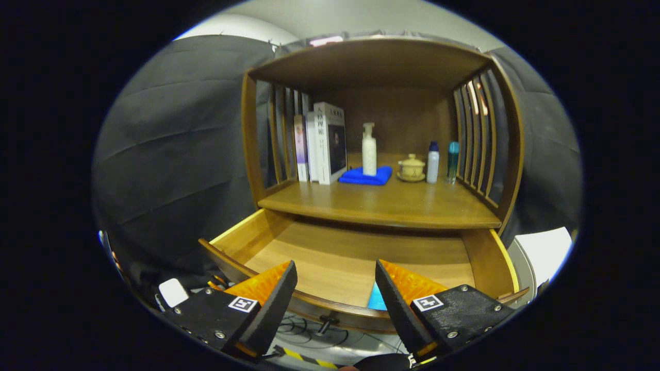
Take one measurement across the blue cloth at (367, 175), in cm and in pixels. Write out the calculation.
Actual size ≈ 15.2 cm
Endpoints: (340, 177), (390, 175)
Size in pixels = sqrt((390 - 340)^2 + (177 - 175)^2) = 50 px
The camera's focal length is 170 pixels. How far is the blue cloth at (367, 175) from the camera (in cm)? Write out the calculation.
Depth = focal length * actual size / size in pixels = 170 * 15.2 / 50 = 51.7 cm
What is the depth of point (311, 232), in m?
0.431
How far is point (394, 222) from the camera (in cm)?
26.7
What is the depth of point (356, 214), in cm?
30.0
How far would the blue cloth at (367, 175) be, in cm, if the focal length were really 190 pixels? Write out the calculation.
Depth = focal length * actual size / size in pixels = 190 * 15.2 / 50 = 57.8 cm
